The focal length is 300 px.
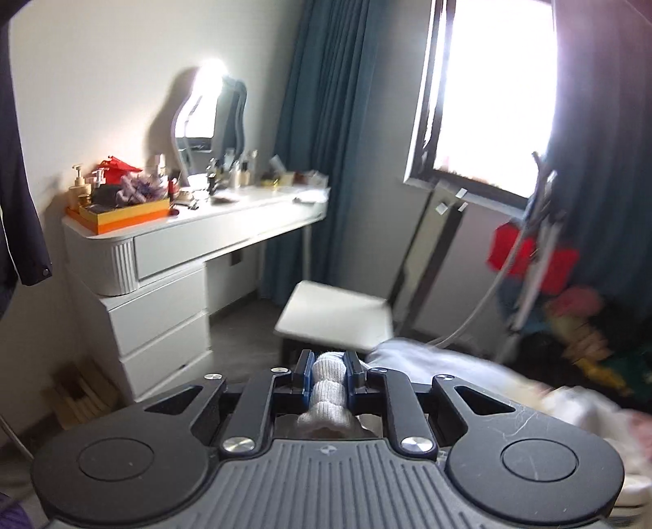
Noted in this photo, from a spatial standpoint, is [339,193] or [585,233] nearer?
[585,233]

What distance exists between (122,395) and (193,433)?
114.5 centimetres

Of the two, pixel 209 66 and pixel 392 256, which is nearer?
pixel 209 66

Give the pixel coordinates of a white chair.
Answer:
[338, 318]

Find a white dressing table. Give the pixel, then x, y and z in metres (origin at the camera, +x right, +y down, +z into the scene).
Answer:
[196, 232], at (-0.414, -0.163, 0.866)

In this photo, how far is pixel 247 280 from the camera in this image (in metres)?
1.869

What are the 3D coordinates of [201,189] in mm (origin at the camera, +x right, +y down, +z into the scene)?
(-500, -370, 1061)

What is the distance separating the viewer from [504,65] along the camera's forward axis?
1.084 meters

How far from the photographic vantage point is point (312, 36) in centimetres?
128.1

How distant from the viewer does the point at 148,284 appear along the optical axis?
76.4cm

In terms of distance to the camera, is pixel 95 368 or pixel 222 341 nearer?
pixel 95 368

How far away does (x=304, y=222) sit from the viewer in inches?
56.72

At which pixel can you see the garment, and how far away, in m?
(440,362), 0.540 m

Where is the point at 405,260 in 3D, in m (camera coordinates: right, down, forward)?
(0.291, -0.095, 1.135)

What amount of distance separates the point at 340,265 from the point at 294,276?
0.949 feet

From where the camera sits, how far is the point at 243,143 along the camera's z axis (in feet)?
4.342

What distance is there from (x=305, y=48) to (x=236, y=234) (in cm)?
121.2

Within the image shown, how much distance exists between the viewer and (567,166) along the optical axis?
3.321 ft

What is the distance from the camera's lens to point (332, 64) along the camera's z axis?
1.333 meters

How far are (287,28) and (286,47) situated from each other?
129 mm
